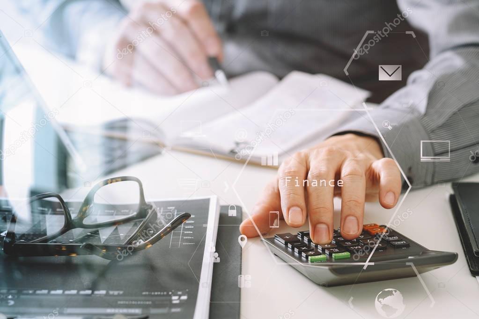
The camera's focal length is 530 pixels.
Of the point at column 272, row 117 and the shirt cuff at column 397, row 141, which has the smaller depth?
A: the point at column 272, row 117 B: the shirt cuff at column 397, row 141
B

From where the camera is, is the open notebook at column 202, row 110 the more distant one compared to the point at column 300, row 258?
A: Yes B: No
A

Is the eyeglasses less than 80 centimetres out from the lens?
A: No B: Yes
B

